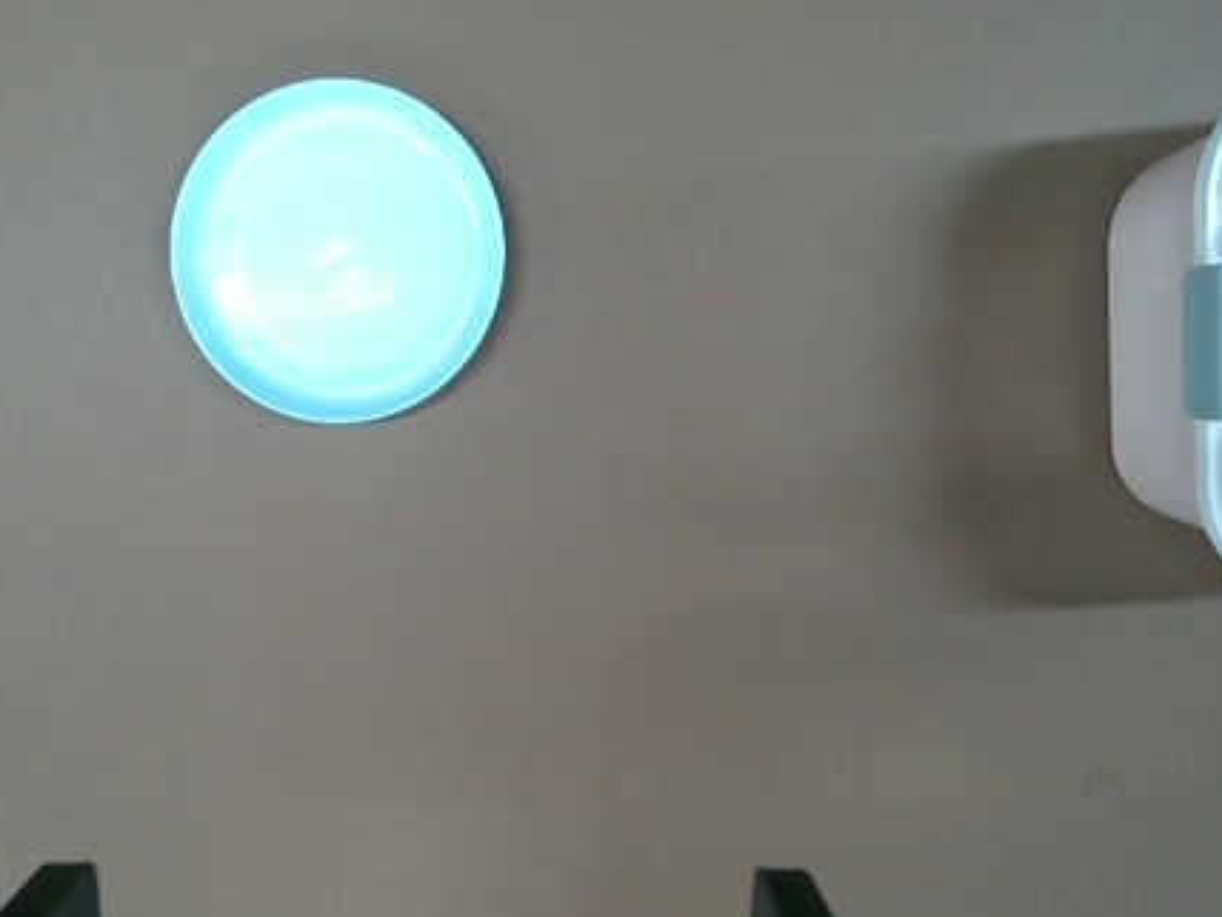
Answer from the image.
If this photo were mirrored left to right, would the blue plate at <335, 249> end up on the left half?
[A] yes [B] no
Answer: B
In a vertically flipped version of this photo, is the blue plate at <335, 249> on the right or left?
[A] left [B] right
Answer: A
